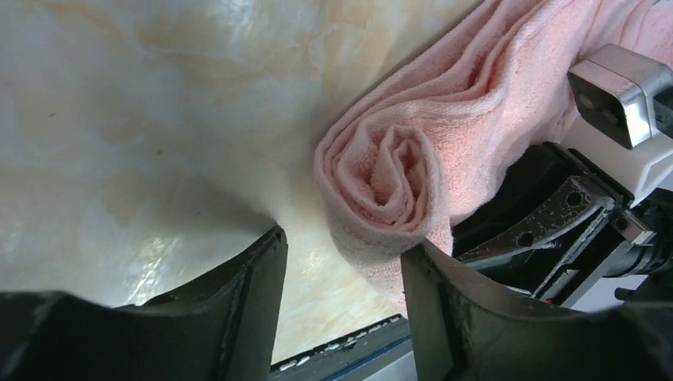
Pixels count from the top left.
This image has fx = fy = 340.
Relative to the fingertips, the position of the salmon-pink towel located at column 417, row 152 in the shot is higher.
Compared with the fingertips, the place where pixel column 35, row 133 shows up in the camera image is higher.
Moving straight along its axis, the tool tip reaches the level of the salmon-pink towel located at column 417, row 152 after 1.1 centimeters.
